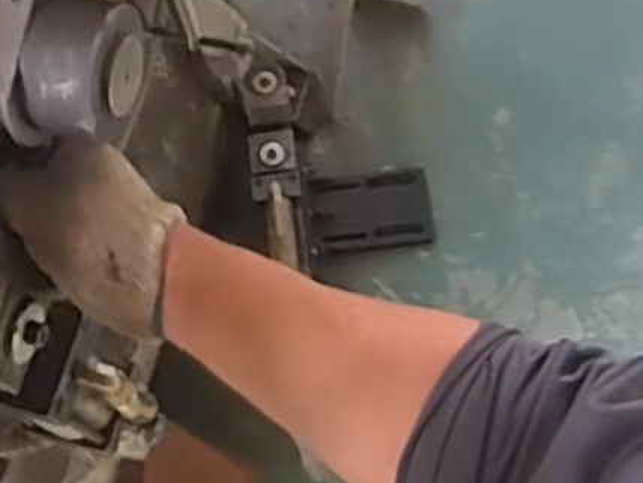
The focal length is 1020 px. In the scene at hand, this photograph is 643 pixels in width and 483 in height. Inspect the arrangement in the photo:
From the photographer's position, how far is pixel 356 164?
1.718 m

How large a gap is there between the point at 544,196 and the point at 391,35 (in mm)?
395

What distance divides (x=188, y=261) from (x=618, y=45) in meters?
1.435

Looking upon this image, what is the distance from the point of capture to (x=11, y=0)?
1.546 ft

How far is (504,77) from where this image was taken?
5.888 feet

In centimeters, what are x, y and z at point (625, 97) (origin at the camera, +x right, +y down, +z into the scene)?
(52.6, -24.9, 175.9)

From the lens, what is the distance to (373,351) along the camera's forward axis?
19.34 inches

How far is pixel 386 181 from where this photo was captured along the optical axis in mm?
1683

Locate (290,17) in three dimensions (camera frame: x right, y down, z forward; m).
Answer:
(-0.056, -0.406, 1.846)

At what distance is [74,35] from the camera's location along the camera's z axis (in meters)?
0.467

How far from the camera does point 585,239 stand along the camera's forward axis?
1.677 m

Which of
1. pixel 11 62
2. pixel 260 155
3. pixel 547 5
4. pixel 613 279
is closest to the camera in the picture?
pixel 11 62

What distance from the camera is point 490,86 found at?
5.880 ft

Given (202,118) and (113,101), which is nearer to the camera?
(113,101)

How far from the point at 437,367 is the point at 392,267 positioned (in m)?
1.192

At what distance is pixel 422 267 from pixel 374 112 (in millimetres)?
288

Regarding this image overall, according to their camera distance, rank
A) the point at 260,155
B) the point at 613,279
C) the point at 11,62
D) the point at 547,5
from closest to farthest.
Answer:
the point at 11,62, the point at 260,155, the point at 613,279, the point at 547,5

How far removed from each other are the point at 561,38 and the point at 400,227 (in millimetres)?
455

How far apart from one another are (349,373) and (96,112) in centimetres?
17.4

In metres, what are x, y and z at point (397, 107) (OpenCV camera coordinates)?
(0.132, -0.233, 1.774)

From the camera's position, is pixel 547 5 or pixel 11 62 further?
pixel 547 5

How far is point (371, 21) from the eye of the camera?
5.916 feet
